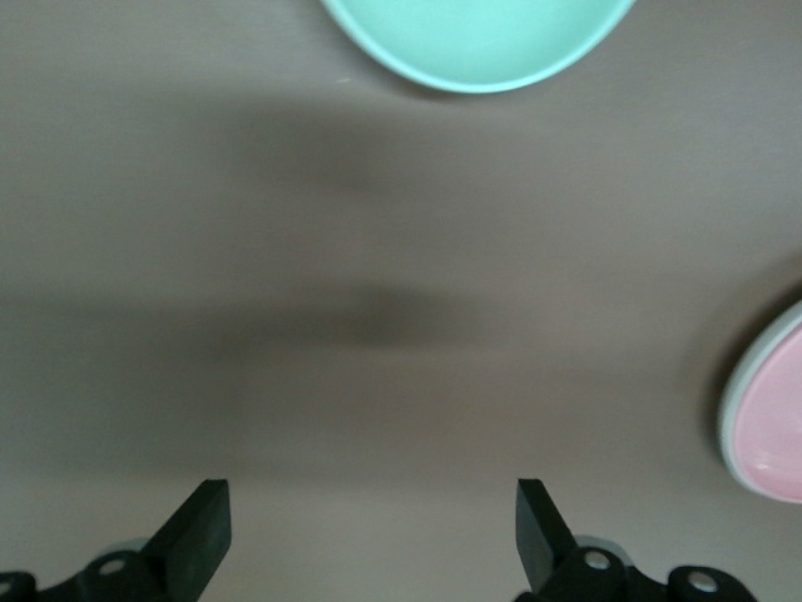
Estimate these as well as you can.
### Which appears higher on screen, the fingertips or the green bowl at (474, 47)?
The green bowl at (474, 47).

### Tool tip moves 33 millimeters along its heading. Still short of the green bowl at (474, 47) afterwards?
Yes.

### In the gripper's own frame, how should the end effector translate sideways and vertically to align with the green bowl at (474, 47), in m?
Right 0.042 meters, up 0.175 meters.

